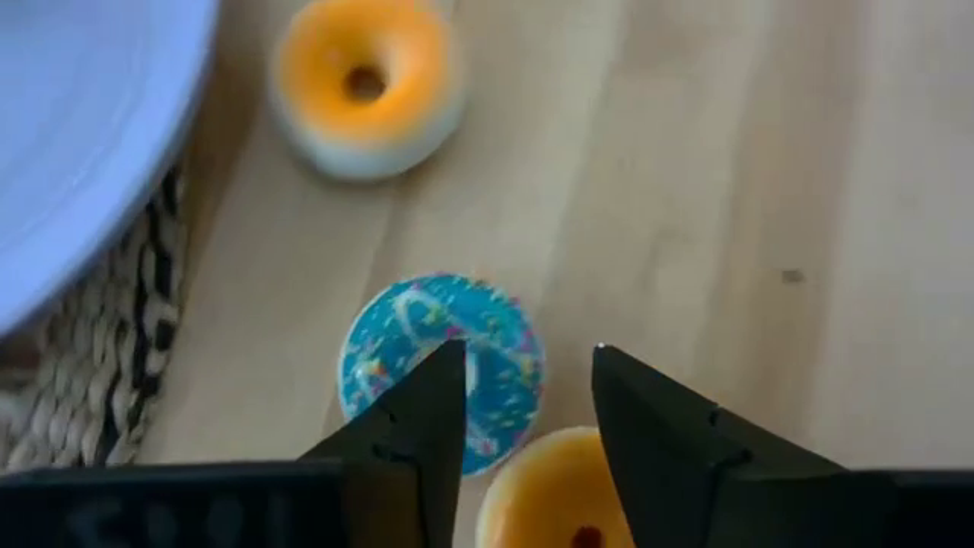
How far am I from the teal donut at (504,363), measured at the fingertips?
about 8 millimetres

